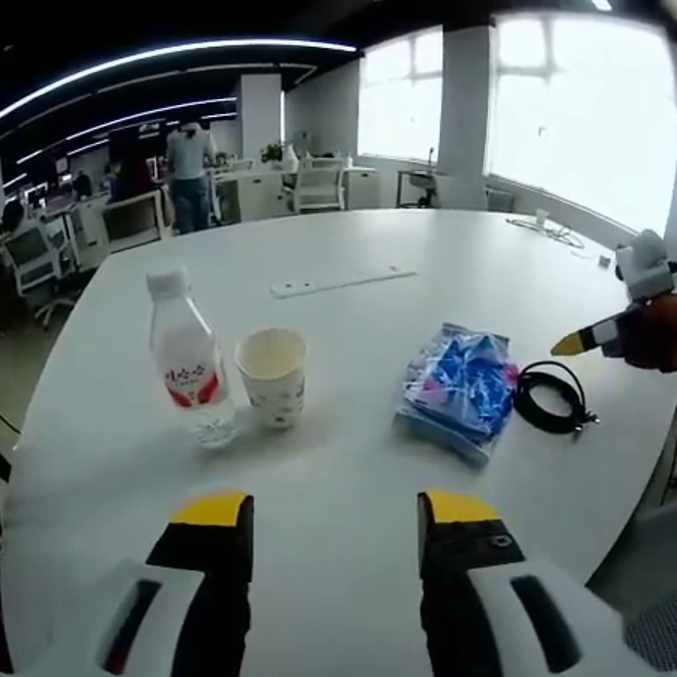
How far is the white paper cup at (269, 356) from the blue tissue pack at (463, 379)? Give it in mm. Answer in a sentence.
Going straight from the white paper cup at (269, 356) to the blue tissue pack at (463, 379) covers 202 mm.
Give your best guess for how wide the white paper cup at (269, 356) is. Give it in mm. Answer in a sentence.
The span of the white paper cup at (269, 356) from edge to edge is 52 mm.
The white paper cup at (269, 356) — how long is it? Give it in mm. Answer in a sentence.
Measured along its longest side, the white paper cup at (269, 356) is about 94 mm.
